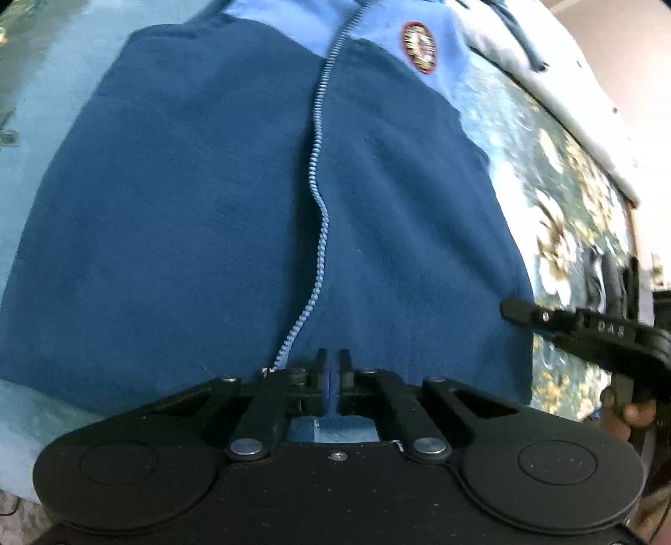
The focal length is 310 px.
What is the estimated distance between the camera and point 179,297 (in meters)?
0.152

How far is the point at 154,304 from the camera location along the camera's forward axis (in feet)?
0.476

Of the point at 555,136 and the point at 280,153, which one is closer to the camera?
the point at 280,153

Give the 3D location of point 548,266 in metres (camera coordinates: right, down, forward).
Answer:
(0.284, -0.021, 0.362)

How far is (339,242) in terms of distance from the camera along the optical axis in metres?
0.187

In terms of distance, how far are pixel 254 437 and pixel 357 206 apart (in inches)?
6.43

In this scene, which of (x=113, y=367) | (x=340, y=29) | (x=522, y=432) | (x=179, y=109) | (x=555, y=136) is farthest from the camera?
(x=555, y=136)

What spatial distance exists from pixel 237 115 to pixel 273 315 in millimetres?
129

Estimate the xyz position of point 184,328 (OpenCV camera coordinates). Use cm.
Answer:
(-8.3, 2.5, 15.1)

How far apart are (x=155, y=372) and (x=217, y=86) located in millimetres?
179

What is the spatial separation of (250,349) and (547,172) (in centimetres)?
50.3

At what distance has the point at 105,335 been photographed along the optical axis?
5.08 inches

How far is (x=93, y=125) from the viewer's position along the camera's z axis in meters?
0.127

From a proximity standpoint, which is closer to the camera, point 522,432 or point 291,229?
point 522,432

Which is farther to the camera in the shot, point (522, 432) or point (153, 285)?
point (153, 285)

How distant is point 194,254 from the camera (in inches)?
6.19

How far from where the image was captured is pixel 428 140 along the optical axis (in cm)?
23.3

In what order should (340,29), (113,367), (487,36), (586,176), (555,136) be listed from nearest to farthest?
(113,367) → (340,29) → (487,36) → (555,136) → (586,176)

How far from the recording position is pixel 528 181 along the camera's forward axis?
368mm

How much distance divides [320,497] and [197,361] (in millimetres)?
125

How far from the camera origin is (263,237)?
0.175 metres

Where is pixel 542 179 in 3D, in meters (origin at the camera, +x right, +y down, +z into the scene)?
(0.307, -0.157, 0.390)

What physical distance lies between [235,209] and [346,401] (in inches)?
4.86
